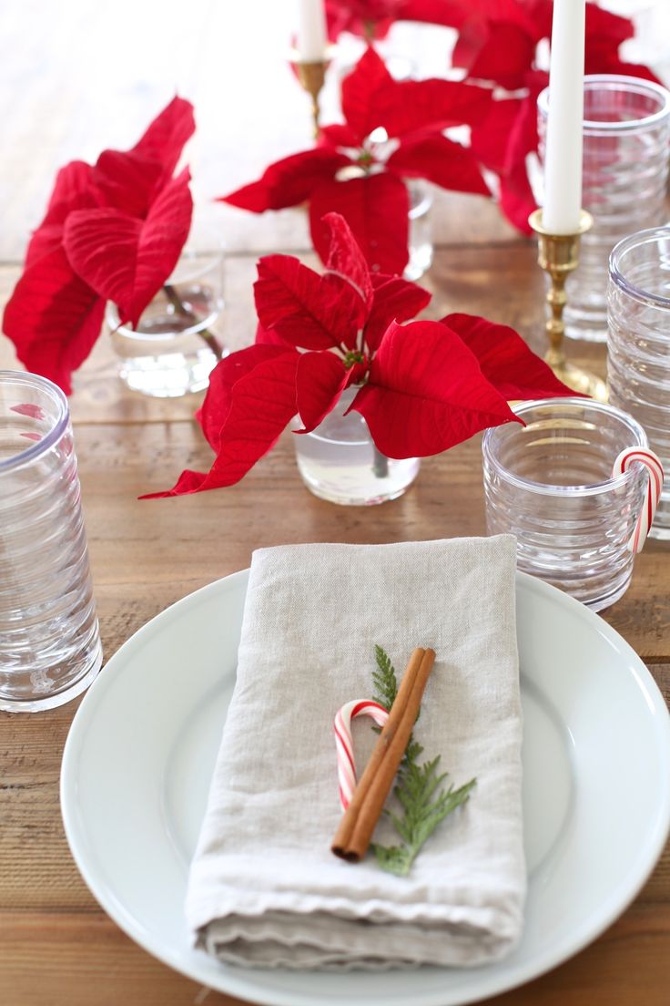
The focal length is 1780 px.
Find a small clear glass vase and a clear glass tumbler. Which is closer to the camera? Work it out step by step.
Small clear glass vase: at (175, 328), depth ≈ 111.1 cm
Clear glass tumbler: at (566, 495), depth ≈ 85.8 cm
Depths: 85.8 < 111.1
Closer to the camera: clear glass tumbler
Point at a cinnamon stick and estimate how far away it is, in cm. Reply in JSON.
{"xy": [382, 763], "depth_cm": 76.9}
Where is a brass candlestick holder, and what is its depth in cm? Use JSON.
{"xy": [556, 300], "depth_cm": 102.3}
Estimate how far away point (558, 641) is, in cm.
84.5
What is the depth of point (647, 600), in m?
0.910
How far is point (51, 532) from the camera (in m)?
0.821
